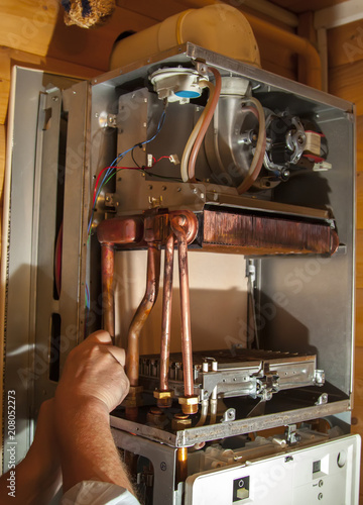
depth reading for the copper pipe at (185, 305) (m) ... 1.1
d(the red wire at (119, 168), the copper fin block at (265, 234)) (m) ... 0.2
distance between the copper pipe at (185, 305) and the blue wire at (119, 159) (m) ... 0.3
the blue wire at (119, 159) z-depth (m) ... 1.3
depth of the red wire at (119, 168) (m) ... 1.3
